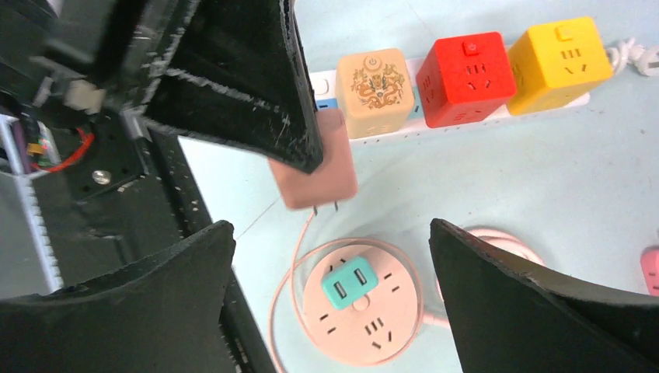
Question: In a nearest-first ordering of the pink charger plug seen at (326, 186) and the socket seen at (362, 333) by distance from the camera, would placing the socket first be wrong or correct?
[1] wrong
[2] correct
Answer: [1] wrong

Question: Which side of the photo, top or bottom, should a crop start from so that the pink charger plug seen at (326, 186) disappears before the socket?
[1] top
[2] bottom
Answer: [1] top

Question: Reading the photo as a north-up map, which of the pink charger plug seen at (326, 186) or the teal plug seen at (350, 280) would you reach first when walking in from its southern edge?
[1] the pink charger plug
[2] the teal plug
Answer: [2] the teal plug

